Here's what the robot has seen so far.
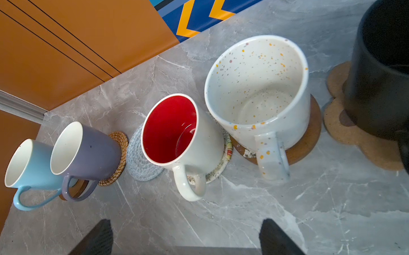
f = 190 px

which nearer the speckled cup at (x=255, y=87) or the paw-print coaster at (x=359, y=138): The paw-print coaster
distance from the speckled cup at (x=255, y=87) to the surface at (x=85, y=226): 38.0 cm
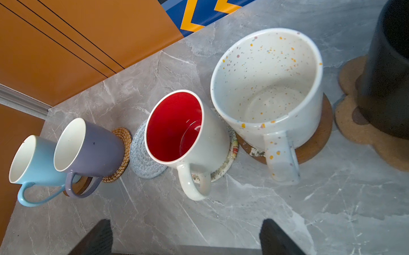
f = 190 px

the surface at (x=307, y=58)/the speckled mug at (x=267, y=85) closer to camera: The surface at (x=307, y=58)
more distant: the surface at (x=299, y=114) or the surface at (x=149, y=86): The surface at (x=149, y=86)
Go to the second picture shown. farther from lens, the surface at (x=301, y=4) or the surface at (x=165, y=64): The surface at (x=165, y=64)
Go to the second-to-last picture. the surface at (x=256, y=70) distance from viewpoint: 22.5 cm
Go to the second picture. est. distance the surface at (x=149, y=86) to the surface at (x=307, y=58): 32.1 cm
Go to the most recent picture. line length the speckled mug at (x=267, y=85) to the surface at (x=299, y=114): 10.8 cm
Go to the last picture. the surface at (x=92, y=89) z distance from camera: 53.0 cm
